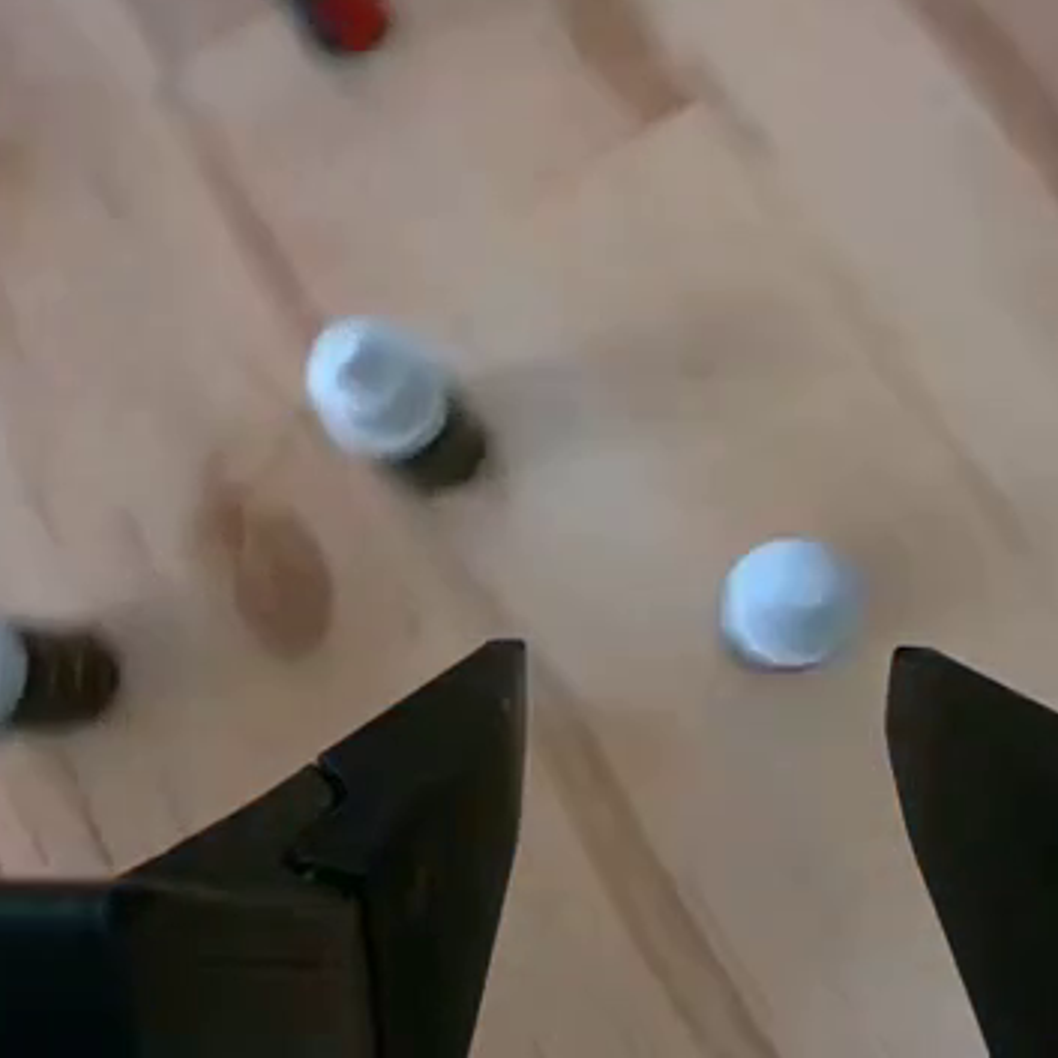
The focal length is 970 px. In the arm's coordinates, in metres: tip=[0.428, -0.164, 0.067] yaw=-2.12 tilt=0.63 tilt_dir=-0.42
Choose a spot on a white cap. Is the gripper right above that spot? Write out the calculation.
White cap: pixel (792, 606)
Spot straight below the gripper: (732, 732)
Offset right in the image ≈ 0.009 m
Offset up in the image ≈ 0.012 m
Image right, in the arm's axes = (cos(yaw), sin(yaw)) = (cos(-2.12), sin(-2.12)) = (-0.522, -0.853)
Image up, in the arm's axes = (-sin(yaw), cos(yaw)) = (0.853, -0.522)
Move = offset right × image right + offset up × image up = 0.009 × (-0.522, -0.853) + 0.012 × (0.853, -0.522) = (0.006, -0.014) m
Goal = tip + move = (0.428, -0.164) + (0.006, -0.014) = (0.434, -0.178) m
Distance to move = √(0.006² + (-0.014)²) = 0.015 m
Lined up (within 0.02 m)? 0.015 < 0.02, so yes
